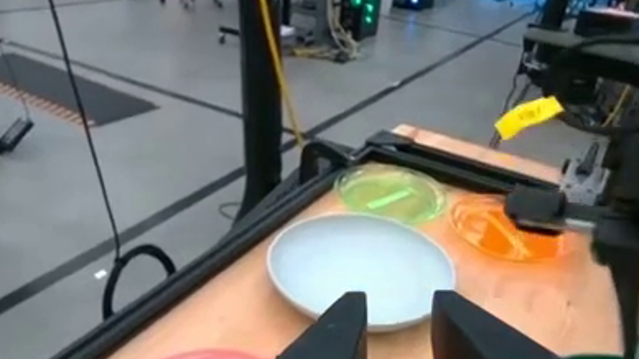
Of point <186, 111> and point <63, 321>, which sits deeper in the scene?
Point <186, 111>.
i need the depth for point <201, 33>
4.85 meters.
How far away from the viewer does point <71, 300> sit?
1.73 meters.
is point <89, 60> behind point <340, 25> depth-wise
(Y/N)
N.
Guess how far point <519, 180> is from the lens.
0.79 meters.
